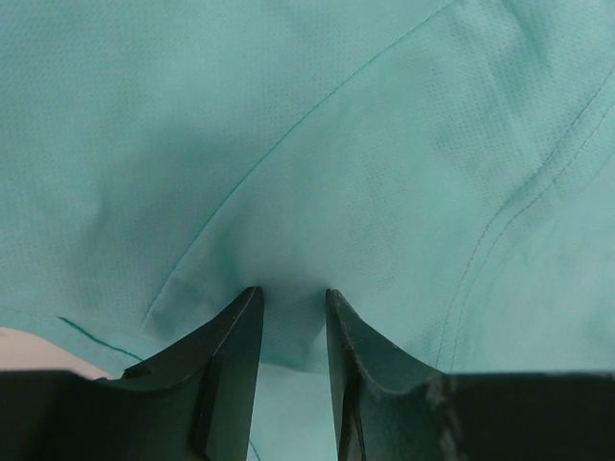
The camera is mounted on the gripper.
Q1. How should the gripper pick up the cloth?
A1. Pinch a fold gently and lift slowly.

Q2. Can you tell me whether point <60, 50> or point <577, 279> is closer to the camera?
A2. Point <60, 50>.

Q3. Checking: how far is the teal shirt at <317, 145> from my camera right now? I need it in inches.
A3. About 5.3 inches.

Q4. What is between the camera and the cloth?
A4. The black gripper fingers are in front of the cloth.

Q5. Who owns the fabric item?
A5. Can't tell from the photo.

